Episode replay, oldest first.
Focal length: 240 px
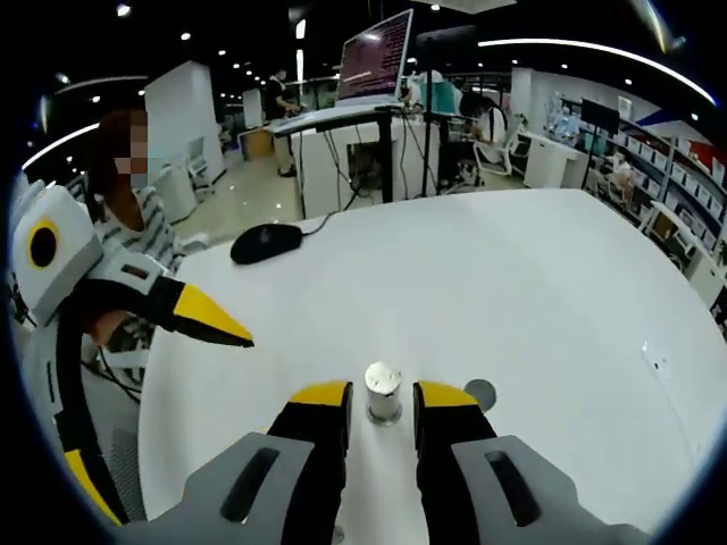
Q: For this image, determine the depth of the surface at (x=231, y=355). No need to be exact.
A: Its depth is about 19 cm.
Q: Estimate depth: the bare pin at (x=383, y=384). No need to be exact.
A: The depth is 12 cm.
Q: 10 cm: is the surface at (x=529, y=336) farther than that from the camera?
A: Yes.
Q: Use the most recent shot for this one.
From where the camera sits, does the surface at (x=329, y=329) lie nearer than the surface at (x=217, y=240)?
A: Yes.
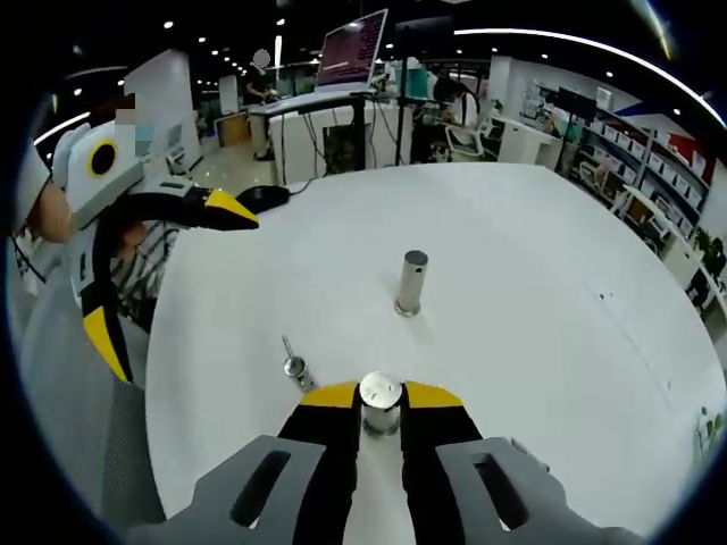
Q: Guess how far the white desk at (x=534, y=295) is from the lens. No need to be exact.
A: The white desk at (x=534, y=295) sits about 25 cm away.
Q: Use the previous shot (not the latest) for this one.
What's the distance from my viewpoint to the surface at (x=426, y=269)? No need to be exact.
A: It's about 28 cm away.
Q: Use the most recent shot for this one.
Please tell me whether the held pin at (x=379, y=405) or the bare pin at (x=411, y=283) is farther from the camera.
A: I think the bare pin.
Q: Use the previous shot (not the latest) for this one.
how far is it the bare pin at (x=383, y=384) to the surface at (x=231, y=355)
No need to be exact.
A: Roughly 17 cm in a straight line.
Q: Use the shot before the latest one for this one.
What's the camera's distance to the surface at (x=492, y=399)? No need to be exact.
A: 10 cm from the camera.
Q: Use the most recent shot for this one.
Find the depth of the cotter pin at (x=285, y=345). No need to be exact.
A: Roughly 19 cm from the viewpoint.
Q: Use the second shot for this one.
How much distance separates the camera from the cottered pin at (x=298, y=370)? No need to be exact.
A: The depth is 12 cm.
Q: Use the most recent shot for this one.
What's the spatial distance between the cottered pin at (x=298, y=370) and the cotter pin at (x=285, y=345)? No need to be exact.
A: Best guess: 8 cm.
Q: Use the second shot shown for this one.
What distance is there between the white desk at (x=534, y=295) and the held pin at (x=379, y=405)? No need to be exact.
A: Estimated: 25 cm.
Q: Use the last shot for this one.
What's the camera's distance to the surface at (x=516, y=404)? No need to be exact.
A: The depth is 16 cm.
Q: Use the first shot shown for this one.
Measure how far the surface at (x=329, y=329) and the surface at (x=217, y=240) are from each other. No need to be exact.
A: approx 222 cm
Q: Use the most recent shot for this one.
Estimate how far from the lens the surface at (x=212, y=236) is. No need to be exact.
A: I'd estimate 32 cm.
